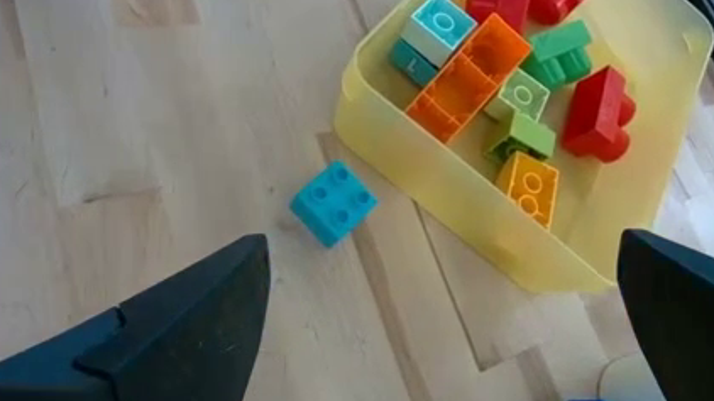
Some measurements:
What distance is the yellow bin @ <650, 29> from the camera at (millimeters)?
434mm.
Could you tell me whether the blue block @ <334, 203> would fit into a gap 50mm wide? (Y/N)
Y.
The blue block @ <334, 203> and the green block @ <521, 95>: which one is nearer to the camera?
The blue block.
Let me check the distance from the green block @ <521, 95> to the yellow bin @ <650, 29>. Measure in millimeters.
149mm.
